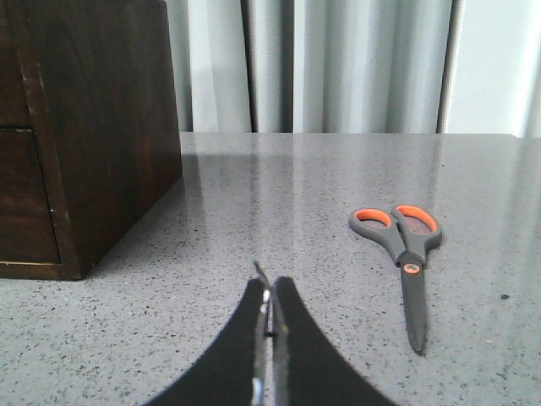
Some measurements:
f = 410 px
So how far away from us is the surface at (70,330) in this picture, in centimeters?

25.7cm

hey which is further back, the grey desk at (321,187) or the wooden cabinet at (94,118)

the grey desk

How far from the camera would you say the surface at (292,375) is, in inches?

2.8in

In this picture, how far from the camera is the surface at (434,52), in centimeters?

67.3cm

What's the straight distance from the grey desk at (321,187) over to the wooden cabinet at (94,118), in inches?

10.3in

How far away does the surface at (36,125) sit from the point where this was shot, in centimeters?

26.4cm

